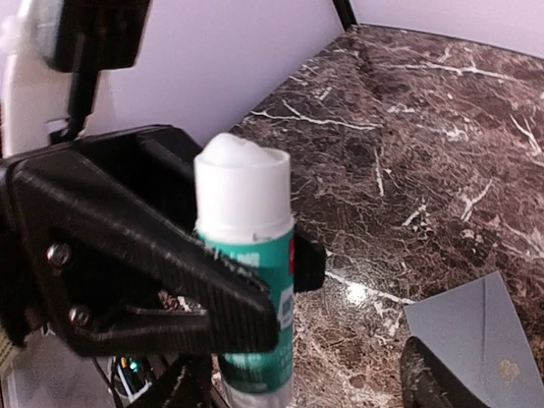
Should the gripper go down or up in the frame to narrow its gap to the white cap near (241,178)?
up
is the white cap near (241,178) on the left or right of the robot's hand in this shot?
left
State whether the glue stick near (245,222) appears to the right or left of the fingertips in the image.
left
